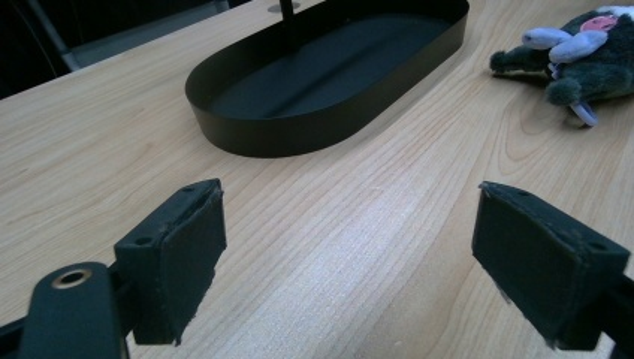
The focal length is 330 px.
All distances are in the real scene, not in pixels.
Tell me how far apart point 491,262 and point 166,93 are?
317mm

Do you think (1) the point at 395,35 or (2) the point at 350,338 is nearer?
(2) the point at 350,338

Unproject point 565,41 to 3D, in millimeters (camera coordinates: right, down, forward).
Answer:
(164, -91, 212)

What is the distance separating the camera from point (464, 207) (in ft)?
0.56

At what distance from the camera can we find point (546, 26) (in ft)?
1.05

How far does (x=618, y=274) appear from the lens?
61mm

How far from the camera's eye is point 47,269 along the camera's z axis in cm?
17.5

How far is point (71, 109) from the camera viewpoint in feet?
1.03

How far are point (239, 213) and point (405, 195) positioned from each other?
0.10 meters

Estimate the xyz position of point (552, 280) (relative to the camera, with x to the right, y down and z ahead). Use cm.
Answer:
(4.9, 2.1, 6.8)

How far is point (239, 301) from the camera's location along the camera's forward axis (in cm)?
14.8

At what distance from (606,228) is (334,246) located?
128 mm

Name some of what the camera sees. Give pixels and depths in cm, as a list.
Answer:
- plush toy (591, 60): 20.7 cm
- black oval tray (299, 138): 21.0 cm

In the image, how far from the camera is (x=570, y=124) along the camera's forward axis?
0.678ft

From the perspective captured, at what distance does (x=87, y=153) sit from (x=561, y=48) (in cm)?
34.9

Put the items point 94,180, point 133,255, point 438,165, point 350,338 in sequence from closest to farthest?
point 133,255 < point 350,338 < point 438,165 < point 94,180

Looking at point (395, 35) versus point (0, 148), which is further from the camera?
point (395, 35)

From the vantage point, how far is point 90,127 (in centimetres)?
28.4
